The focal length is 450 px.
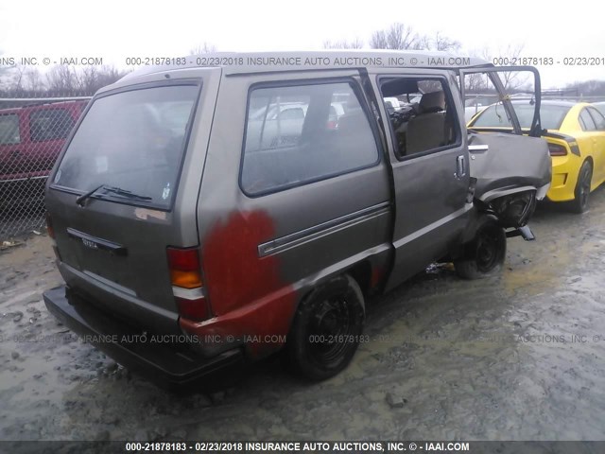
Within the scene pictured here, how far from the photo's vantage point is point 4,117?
677 centimetres

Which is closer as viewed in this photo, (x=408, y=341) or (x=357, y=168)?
(x=357, y=168)

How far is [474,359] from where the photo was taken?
3.01m

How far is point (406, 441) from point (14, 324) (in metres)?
3.19

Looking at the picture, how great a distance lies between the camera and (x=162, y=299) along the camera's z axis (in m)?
2.19

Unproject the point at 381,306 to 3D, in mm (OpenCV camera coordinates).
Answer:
(677, 685, 3836)

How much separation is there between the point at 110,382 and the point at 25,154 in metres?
5.24

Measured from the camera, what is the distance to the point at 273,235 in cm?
223

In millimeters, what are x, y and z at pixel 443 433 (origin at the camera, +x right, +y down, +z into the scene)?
(755, 1104, 2391)

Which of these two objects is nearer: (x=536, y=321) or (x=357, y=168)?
(x=357, y=168)

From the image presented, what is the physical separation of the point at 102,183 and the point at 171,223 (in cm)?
73

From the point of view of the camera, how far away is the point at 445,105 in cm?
354

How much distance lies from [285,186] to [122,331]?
119 centimetres

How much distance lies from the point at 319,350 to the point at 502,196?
87.1 inches

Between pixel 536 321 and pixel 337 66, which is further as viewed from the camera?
pixel 536 321

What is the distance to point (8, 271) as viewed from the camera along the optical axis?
482cm

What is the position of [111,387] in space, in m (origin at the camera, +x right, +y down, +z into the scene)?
(-1.22, 1.02, 2.84)

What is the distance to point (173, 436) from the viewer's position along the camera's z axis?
244cm

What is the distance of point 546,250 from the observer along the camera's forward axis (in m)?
5.00

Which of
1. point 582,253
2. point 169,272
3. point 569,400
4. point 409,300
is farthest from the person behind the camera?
point 582,253

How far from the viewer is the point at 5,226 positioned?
6344mm

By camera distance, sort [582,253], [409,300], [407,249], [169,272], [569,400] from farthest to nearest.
[582,253] → [409,300] → [407,249] → [569,400] → [169,272]

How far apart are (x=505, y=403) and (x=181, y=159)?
7.37 feet
